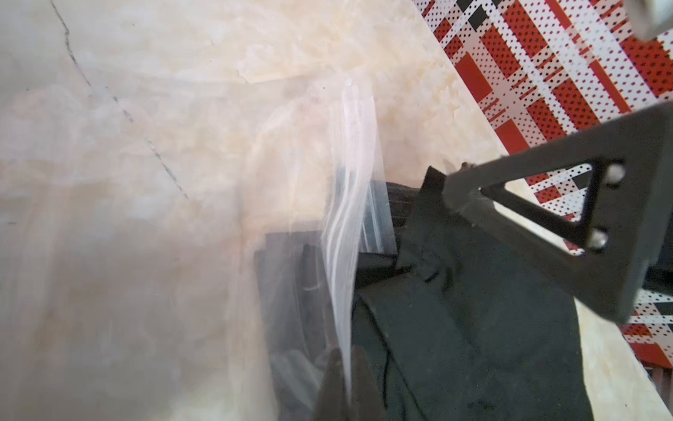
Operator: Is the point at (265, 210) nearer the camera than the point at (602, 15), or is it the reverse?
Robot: The point at (265, 210)
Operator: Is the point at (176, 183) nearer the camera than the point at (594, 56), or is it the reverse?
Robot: The point at (176, 183)
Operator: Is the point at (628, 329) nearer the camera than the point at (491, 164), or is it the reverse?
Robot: The point at (491, 164)
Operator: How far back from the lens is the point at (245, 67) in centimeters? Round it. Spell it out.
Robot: Twenty-one centimetres
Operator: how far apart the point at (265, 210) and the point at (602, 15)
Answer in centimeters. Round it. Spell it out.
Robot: Forty-one centimetres
